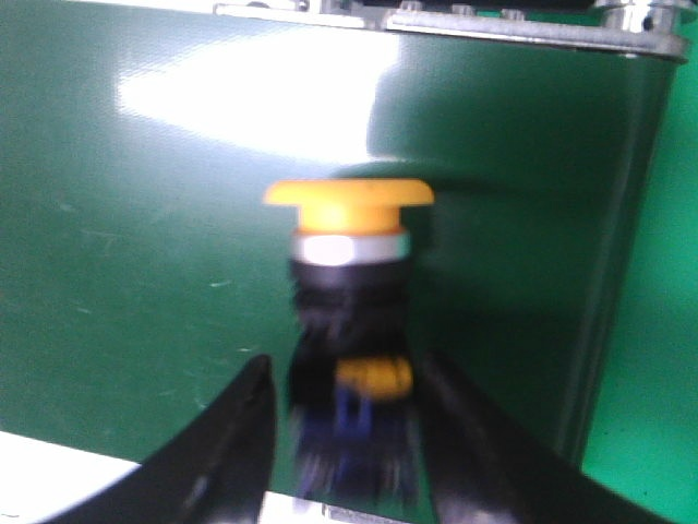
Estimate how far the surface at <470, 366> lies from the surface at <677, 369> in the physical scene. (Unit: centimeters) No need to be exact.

11

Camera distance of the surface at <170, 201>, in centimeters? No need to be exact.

17

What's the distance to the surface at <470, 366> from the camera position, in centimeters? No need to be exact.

17

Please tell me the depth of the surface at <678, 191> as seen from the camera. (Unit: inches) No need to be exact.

8

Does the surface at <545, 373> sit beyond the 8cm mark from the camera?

Yes.

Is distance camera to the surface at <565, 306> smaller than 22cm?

Yes.

